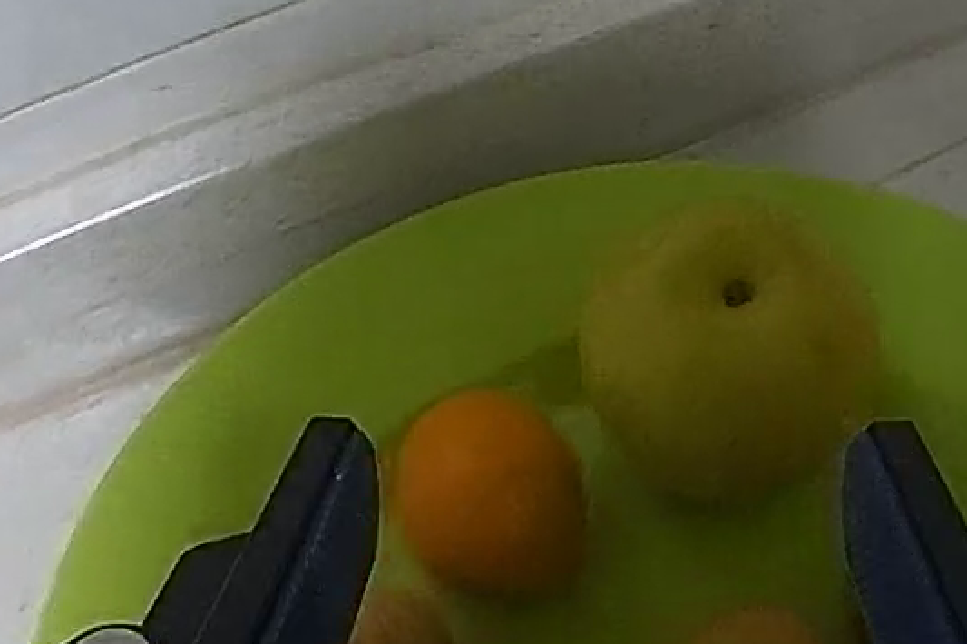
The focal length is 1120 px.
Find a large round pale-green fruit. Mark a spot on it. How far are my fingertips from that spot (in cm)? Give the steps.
Where the fingertips would meet: at (606, 451), depth ~ 13.1 cm
Large round pale-green fruit: at (728, 334), depth ~ 16.4 cm
Ahead = object depth - fingertip depth = 16.4 - 13.1 = 3.3 cm
Right of the fingertips ~ 1.8 cm
Down from the fingertips ~ -0.9 cm
Distance = sqrt(ahead**2 + right**2 + down**2) = sqrt(3.3**2 + 1.8**2 + (-0.9)**2) = 3.9 cm
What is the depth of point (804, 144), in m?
0.253
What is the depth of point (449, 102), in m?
0.212
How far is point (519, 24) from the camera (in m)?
0.216
